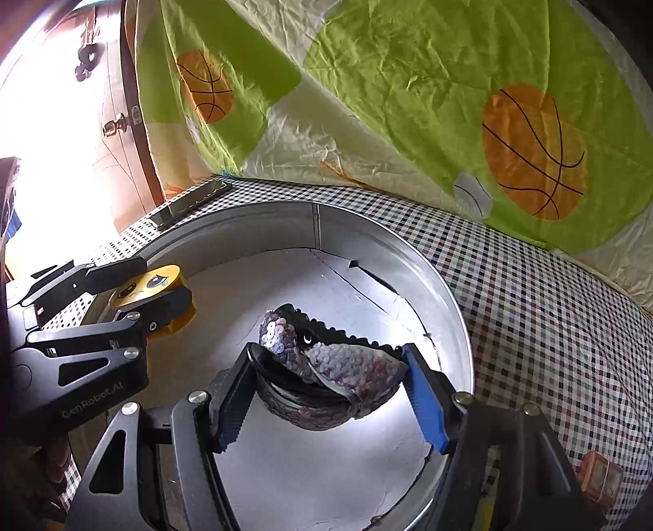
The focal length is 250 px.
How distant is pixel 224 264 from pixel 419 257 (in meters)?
0.192

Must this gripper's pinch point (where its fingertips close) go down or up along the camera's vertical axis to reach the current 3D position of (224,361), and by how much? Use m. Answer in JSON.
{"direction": "down", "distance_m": 0.024}

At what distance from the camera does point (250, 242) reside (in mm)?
245

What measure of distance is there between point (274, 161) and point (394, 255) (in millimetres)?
297

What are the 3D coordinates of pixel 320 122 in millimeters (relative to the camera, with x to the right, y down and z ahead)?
(-13, -228, 308)

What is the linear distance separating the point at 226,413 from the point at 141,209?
2.823ft

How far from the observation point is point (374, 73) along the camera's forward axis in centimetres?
21.6

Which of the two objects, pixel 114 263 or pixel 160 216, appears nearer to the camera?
pixel 114 263

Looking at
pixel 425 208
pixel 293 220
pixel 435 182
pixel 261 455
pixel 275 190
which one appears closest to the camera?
pixel 261 455

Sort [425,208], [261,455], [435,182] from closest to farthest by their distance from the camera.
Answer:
[261,455], [435,182], [425,208]

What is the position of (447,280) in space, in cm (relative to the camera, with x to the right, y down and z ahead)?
(11.8, -0.1, 23.1)

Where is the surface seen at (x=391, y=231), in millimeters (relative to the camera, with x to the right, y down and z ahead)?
(44, -35, 171)

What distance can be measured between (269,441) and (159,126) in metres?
0.625

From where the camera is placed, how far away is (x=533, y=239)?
0.859ft

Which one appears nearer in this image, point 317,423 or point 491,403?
point 317,423

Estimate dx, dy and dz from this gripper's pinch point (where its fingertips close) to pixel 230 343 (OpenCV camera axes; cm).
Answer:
(-7.9, 1.3, 5.4)

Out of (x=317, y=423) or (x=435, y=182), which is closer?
(x=317, y=423)

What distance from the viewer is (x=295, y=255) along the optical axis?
0.247 meters

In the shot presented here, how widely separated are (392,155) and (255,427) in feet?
1.108

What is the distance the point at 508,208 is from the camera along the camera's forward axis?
255mm

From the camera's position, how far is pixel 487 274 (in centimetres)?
23.5

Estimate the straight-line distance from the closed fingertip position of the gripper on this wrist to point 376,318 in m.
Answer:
0.075

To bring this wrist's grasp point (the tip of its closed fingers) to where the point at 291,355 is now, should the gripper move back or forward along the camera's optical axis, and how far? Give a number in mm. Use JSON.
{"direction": "back", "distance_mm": 31}

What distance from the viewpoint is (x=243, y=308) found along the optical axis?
20.8 centimetres

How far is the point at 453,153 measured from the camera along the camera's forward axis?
9.83 inches

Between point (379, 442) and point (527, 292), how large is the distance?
0.737 ft

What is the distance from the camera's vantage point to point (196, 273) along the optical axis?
237 mm
